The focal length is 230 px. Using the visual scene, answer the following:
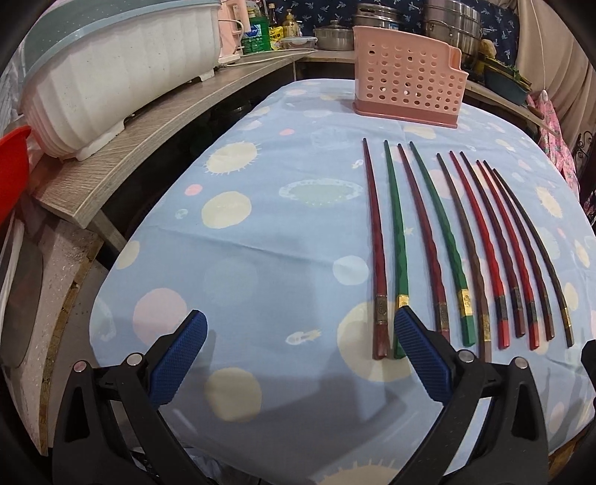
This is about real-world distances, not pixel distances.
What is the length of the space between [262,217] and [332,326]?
10.4cm

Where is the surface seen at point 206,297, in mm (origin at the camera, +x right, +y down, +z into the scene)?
(-64, 38, 145)

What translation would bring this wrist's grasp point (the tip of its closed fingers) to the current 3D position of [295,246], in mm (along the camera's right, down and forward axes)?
(-2, -32, 35)

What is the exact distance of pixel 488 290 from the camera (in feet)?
0.410

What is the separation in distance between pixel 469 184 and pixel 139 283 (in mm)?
338

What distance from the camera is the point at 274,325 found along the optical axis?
5.16 inches

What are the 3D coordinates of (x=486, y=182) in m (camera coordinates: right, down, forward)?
(0.223, -0.071, 0.198)

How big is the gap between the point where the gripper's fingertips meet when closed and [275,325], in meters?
0.021

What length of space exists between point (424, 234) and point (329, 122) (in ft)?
0.696

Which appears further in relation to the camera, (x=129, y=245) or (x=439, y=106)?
(x=439, y=106)

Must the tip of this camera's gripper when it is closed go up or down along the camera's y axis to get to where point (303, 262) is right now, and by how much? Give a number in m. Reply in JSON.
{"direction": "up", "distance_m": 0.021}

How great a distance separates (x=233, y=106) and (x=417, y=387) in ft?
2.241

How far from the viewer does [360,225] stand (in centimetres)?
17.3

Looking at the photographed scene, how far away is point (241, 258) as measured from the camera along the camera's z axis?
0.163 meters

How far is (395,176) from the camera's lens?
0.205 meters

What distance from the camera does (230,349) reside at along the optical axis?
12.2 cm

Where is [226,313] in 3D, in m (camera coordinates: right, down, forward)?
(-0.047, 0.046, 0.137)

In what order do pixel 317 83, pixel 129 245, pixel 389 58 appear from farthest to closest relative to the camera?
pixel 317 83 > pixel 389 58 > pixel 129 245

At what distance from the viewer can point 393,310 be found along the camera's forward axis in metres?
0.130

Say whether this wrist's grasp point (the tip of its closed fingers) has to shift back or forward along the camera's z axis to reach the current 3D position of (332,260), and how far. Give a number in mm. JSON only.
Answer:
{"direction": "forward", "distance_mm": 25}

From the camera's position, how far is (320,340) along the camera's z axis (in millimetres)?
123

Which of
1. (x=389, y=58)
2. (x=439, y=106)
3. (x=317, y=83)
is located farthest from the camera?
(x=317, y=83)

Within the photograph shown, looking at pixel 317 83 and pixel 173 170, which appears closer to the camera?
pixel 317 83

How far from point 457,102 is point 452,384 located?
15.73 inches

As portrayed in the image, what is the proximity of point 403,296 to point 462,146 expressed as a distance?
0.263 meters

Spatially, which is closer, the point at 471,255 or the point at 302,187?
the point at 471,255

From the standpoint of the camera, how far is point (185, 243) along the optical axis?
0.176 metres
